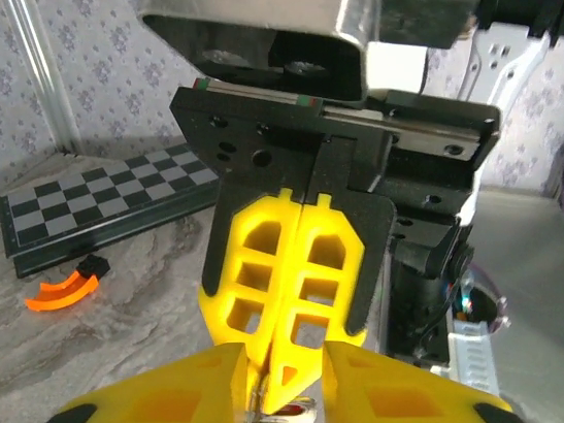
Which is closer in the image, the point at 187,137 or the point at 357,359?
the point at 357,359

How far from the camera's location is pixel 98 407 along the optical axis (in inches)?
2.51

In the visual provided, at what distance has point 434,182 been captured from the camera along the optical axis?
0.14 metres

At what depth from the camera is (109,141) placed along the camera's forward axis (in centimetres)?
92.1

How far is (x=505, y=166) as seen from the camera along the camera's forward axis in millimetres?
725

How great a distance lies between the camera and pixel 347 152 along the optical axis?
11.6 cm

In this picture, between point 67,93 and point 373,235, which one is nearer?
point 373,235

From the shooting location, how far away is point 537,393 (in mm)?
428

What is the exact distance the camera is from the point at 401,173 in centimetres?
14.0

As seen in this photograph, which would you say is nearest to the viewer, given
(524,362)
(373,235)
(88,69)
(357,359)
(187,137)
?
(357,359)

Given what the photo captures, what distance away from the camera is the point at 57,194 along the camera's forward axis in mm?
670

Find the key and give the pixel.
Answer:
[300,410]

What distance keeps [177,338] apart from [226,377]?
447mm

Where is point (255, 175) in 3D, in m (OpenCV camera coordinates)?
(-0.008, -0.011, 0.122)

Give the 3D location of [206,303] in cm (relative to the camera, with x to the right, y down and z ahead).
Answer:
(-2.2, 2.7, 12.0)

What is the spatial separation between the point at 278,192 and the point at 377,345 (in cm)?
41.1

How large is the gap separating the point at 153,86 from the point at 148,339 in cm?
53.4

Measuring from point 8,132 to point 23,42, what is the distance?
0.18 m
